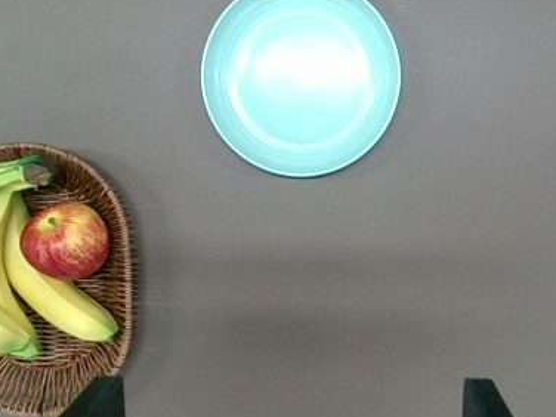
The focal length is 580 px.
Input: Looking at a transparency of this image from the side where it reads correctly, is the apple to the left or right?
A) right B) left
Output: B
Input: Should the camera swing left or right to carry the apple away from the centre of the view?
A) right B) left
Output: A
